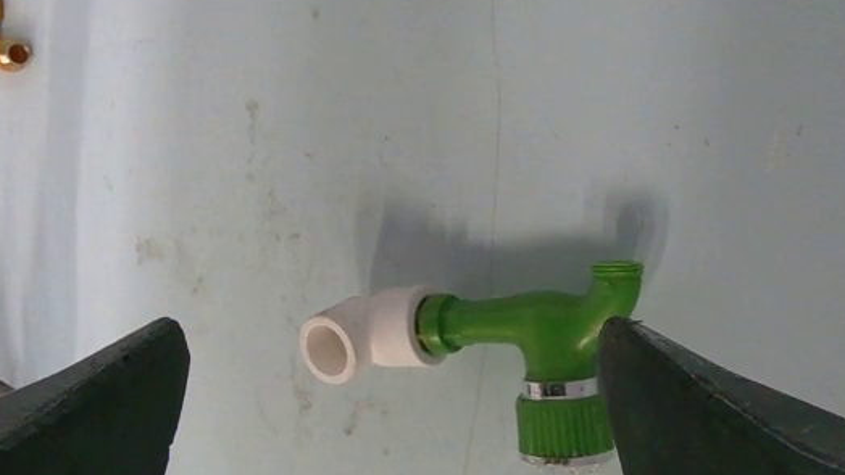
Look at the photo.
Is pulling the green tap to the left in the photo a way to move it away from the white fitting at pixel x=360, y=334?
no
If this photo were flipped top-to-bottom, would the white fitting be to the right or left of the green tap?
left
